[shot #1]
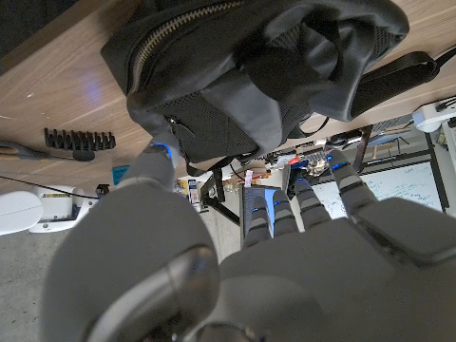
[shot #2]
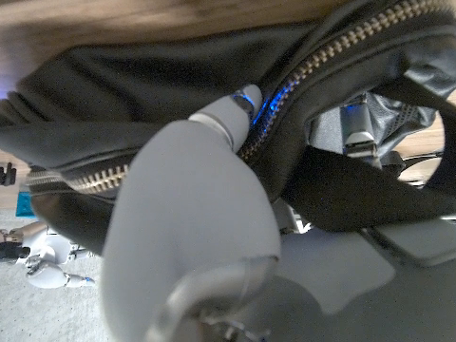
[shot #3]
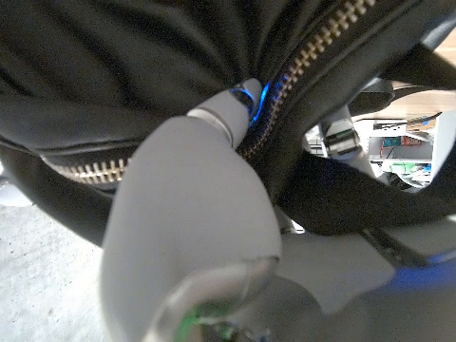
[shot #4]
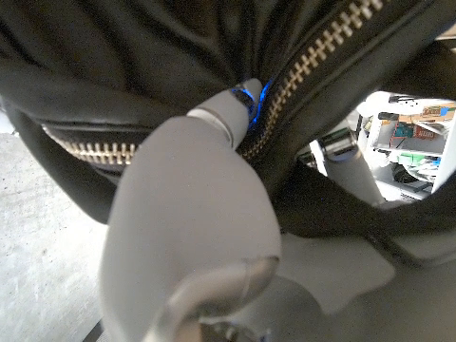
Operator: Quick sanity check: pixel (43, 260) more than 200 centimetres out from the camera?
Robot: no
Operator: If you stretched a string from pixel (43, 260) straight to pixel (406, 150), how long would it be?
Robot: The distance is about 271.1 centimetres.
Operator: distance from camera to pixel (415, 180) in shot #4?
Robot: Maybe 193.1 centimetres.
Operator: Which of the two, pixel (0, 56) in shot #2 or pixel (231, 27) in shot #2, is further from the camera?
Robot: Probably pixel (0, 56) in shot #2.
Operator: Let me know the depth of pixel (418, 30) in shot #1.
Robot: About 31.3 centimetres from the camera.
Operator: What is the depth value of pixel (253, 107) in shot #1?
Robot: Maybe 22.3 centimetres.
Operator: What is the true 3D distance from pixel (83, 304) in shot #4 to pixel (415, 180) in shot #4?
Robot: Roughly 291.4 centimetres.
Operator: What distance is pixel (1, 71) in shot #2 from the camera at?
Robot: Roughly 14.3 centimetres from the viewpoint.
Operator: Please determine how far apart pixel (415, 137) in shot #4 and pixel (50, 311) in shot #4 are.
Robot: Somewhere around 303.5 centimetres.
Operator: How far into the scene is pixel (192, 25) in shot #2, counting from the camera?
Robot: The depth is 11.2 centimetres.
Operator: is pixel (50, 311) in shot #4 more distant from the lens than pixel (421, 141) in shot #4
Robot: no
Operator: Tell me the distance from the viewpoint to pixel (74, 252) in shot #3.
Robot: That's 120.9 centimetres.
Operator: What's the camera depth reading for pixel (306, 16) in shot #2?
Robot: Roughly 9.9 centimetres from the viewpoint.
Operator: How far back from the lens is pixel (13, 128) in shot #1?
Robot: 41.3 centimetres.
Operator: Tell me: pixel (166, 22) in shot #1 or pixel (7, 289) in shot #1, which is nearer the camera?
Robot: I'd say pixel (166, 22) in shot #1.
